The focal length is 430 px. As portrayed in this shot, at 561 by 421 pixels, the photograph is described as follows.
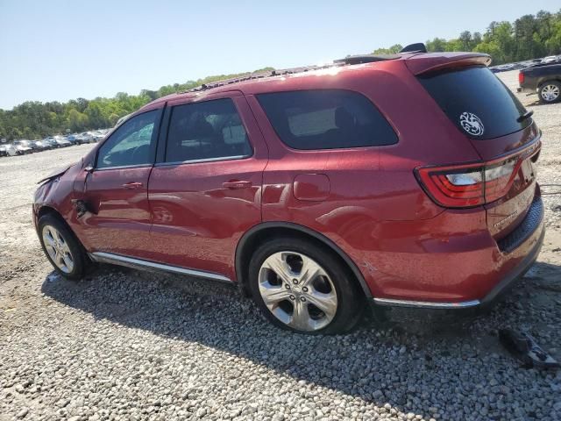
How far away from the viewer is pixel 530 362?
2.39 metres

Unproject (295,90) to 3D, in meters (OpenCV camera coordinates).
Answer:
(0.10, -0.78, 2.81)

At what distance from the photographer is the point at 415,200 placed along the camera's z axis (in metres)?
2.27

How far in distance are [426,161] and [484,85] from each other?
816 millimetres

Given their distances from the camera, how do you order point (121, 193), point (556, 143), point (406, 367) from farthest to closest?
point (556, 143) > point (121, 193) > point (406, 367)

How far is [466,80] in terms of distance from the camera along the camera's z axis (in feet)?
8.44

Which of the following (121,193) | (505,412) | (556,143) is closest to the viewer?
(505,412)

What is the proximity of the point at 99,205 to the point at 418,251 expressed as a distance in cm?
301

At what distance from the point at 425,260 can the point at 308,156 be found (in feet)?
3.01

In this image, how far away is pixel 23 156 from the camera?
45.6 meters

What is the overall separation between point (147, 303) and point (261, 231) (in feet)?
5.53

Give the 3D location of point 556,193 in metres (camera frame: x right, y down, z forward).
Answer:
(3.31, -0.20, 5.16)

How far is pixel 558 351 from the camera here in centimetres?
250

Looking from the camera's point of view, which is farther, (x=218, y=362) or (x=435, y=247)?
(x=218, y=362)

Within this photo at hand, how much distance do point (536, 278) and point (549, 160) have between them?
444cm

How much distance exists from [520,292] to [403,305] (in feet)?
3.99

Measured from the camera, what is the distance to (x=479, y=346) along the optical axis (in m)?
2.64

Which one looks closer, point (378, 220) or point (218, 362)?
point (378, 220)

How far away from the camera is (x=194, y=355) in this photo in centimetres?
304

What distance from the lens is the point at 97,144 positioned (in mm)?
4324

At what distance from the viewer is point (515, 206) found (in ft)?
8.21

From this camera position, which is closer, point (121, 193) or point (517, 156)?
point (517, 156)

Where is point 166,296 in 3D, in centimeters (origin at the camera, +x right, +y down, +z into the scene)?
(-107, 81, 405)
